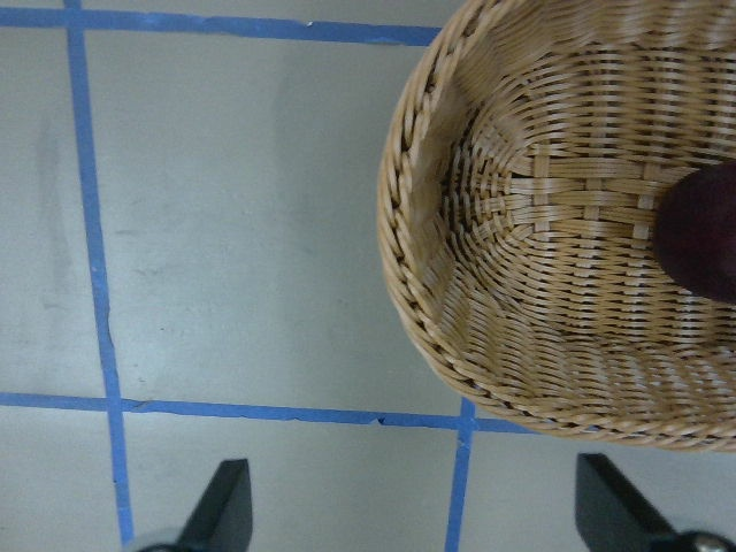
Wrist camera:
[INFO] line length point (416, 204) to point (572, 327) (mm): 131
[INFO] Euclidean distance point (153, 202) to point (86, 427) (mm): 167
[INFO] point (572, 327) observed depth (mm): 324
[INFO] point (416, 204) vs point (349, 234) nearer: point (416, 204)
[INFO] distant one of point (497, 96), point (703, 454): point (703, 454)
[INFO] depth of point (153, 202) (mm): 315
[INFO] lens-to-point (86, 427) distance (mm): 361
